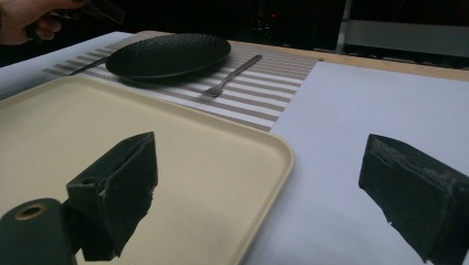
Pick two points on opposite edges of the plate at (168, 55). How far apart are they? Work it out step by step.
Actual size ≈ 20.6 cm
Edge pixels: (106, 65), (231, 47)
Apparent size = √((231 - 106)² + (65 - 47)²) = 126 px
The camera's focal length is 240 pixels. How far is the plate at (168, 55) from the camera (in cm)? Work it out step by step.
Distance from the camera = focal length × actual size / apparent size = 240 × 20.6 / 126 = 39.2 cm
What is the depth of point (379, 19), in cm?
145.0
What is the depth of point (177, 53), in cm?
44.1
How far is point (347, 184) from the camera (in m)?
0.195
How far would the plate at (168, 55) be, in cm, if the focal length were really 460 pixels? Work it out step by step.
Distance from the camera = focal length × actual size / apparent size = 460 × 20.6 / 126 = 75.2 cm
